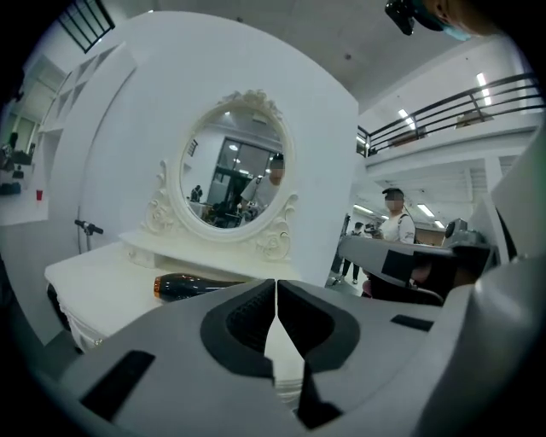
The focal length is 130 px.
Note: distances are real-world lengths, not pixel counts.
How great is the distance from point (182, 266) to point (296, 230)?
513mm

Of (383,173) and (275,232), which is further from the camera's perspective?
(383,173)

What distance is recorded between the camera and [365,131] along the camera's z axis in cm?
270.9

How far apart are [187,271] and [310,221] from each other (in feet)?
1.89

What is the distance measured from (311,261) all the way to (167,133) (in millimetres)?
919

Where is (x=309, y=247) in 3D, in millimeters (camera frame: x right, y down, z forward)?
(169, 147, 607)

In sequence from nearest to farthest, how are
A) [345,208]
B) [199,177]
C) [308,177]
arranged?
[199,177]
[308,177]
[345,208]

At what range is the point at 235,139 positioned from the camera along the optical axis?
0.52 metres

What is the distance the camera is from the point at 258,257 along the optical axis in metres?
0.54

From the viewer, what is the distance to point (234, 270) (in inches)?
16.10

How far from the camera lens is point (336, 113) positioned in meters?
0.60

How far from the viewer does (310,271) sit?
62.2cm

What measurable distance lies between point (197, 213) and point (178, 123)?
1.398 feet

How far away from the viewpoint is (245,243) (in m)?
0.52

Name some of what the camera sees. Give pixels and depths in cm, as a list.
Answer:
- dryer [191, 286]: 27.5 cm

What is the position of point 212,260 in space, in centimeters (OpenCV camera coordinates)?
(-22.1, 15.8, 42.4)

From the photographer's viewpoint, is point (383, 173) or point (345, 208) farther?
point (383, 173)

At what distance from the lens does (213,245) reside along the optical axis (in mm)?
492
